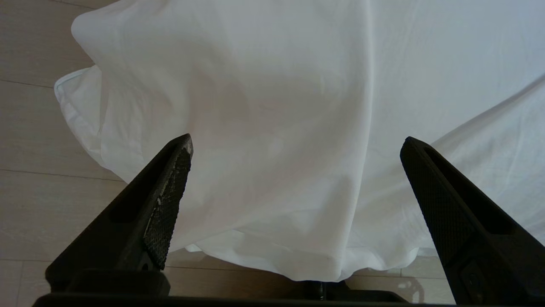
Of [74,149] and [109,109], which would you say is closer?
[109,109]

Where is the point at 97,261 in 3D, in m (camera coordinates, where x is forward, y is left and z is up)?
(0.061, 0.040, -0.023)

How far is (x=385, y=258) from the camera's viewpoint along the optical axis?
0.817ft

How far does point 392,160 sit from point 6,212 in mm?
833

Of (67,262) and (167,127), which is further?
(167,127)

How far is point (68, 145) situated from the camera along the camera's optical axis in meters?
0.630

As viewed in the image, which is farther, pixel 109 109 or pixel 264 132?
pixel 109 109

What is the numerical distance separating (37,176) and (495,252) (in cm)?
82.1

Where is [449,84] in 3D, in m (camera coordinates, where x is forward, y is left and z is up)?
(0.146, -0.093, 0.038)

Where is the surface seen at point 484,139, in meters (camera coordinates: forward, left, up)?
(0.159, -0.122, 0.010)

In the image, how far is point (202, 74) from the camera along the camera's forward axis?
0.165 meters

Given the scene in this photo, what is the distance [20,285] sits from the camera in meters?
0.646

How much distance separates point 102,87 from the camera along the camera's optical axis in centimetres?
26.0

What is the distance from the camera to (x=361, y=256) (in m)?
0.256

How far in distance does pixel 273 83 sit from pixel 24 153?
0.727m

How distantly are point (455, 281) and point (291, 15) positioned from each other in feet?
0.424

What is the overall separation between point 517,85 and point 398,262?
0.170 metres

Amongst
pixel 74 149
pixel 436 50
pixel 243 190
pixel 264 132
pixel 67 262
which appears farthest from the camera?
pixel 74 149

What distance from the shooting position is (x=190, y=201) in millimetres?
239

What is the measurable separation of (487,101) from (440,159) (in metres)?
0.081

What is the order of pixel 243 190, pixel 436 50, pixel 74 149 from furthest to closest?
pixel 74 149
pixel 243 190
pixel 436 50

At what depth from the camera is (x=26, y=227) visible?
64.0 cm

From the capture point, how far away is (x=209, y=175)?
211mm
